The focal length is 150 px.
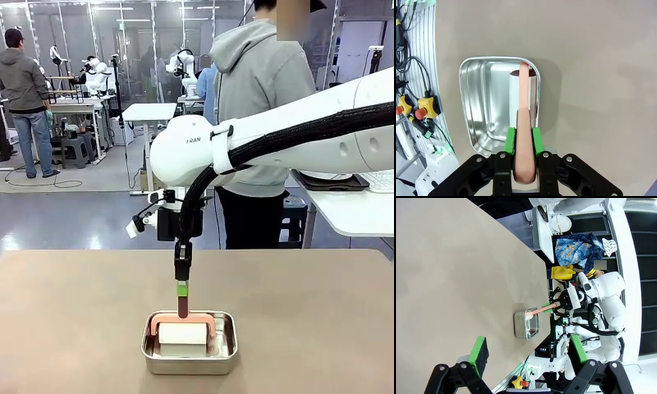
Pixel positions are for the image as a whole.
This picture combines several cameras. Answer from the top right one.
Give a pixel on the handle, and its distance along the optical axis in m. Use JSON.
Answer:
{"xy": [523, 94], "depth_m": 0.176}

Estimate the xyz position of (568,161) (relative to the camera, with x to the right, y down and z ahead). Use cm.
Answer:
(2.9, 4.4, 9.7)

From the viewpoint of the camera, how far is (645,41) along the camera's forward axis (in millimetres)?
174

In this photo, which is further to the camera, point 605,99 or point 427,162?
point 427,162

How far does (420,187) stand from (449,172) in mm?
169

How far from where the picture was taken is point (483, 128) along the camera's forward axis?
0.295 m

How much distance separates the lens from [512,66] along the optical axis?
9.73 inches

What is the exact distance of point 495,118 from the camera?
296mm

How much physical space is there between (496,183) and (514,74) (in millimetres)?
148

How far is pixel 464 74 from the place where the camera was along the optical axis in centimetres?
21.9

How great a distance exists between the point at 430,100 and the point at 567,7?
1.774 feet

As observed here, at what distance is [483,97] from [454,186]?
0.219 m

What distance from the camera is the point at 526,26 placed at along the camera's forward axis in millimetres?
219

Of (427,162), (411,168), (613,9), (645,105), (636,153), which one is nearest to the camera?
(613,9)

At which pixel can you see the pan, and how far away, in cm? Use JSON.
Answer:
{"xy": [483, 102], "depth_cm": 28.2}

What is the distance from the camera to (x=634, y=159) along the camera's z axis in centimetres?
25.1

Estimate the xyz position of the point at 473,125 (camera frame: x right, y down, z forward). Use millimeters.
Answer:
(-102, 48, 266)

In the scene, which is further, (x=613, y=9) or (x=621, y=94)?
(x=621, y=94)

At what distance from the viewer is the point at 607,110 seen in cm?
23.4
